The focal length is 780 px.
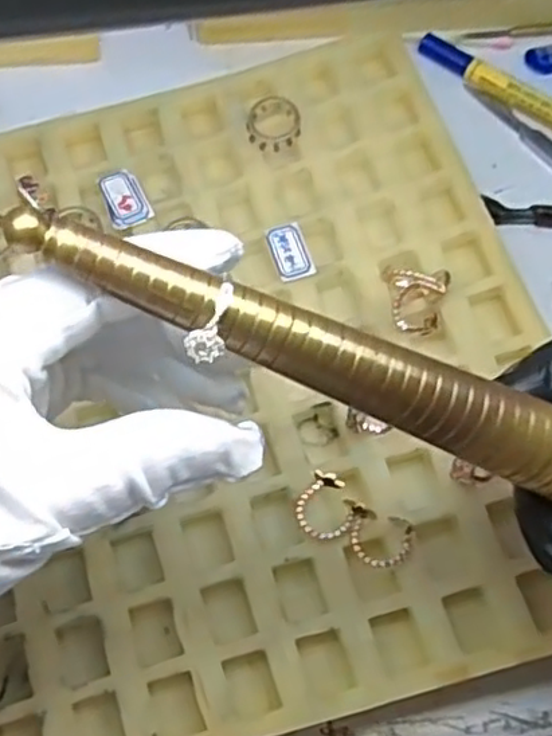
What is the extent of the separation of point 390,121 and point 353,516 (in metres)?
0.172

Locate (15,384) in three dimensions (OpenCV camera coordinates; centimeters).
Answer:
(-6.2, 0.5, 17.9)

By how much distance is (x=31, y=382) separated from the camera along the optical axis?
18.5 centimetres

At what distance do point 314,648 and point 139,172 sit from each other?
0.207 m

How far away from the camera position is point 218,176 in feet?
1.109

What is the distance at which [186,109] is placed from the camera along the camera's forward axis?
0.351 meters

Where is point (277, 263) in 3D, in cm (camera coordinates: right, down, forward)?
(-0.2, -3.9, 31.8)

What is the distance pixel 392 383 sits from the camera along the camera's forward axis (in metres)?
0.194

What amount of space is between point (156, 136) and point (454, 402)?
0.206 metres

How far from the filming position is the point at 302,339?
188 millimetres

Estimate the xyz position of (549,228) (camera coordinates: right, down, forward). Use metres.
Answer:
(0.112, -0.055, 0.358)

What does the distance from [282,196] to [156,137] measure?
6.2cm

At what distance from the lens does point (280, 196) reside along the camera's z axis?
1.105 ft

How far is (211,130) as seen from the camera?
34.8 cm

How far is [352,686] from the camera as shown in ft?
0.837

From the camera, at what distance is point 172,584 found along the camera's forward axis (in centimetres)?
26.0
